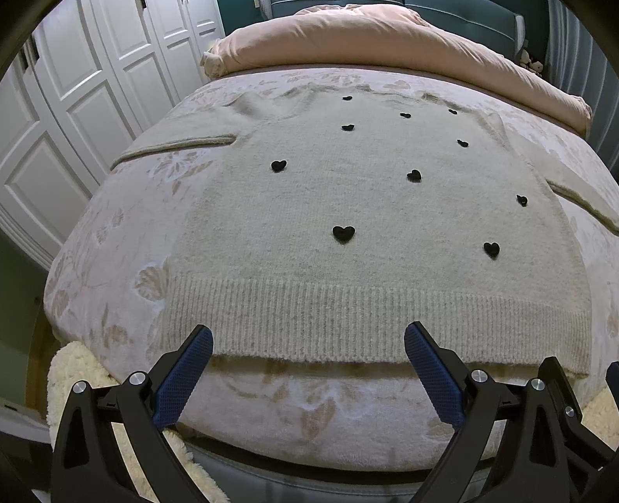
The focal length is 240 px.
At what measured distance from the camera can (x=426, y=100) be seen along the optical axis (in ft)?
1.389

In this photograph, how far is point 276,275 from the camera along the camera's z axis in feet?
0.686

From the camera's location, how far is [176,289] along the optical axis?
0.211m

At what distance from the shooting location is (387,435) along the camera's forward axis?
13.2 centimetres

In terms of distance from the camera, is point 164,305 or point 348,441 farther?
point 164,305

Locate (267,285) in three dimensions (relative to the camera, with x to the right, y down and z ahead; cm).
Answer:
(-3.6, 2.9, 20.2)

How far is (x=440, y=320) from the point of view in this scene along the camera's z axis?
0.174m

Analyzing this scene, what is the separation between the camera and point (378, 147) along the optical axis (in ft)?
1.030

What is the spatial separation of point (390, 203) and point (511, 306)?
0.564 ft

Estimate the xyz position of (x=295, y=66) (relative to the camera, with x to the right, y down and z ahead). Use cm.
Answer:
(-4.6, -61.1, 61.8)

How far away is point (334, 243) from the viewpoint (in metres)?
0.224

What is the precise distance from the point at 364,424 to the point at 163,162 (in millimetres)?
467

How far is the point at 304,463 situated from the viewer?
0.415 ft

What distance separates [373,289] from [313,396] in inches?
3.91

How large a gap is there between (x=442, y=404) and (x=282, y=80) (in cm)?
71.6

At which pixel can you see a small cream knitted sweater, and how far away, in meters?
(348, 200), 0.256 meters

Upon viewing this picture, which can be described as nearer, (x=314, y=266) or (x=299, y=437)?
(x=299, y=437)

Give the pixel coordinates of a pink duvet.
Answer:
(366,41)
